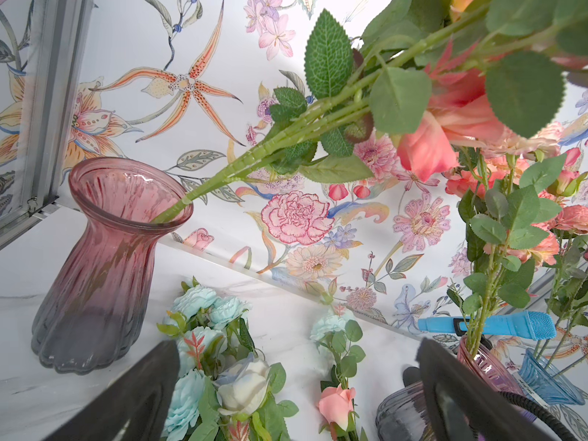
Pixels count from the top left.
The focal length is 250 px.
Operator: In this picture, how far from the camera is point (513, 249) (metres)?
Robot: ~0.305 m.
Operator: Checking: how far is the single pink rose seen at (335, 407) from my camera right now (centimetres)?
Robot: ~36.5 cm.
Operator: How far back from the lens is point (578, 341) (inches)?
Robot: ~25.0 in.
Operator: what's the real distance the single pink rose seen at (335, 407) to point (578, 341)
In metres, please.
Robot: ~0.737 m.
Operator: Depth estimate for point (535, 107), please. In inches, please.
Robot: ~4.3 in.
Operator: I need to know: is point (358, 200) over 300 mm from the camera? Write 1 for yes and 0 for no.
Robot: 1
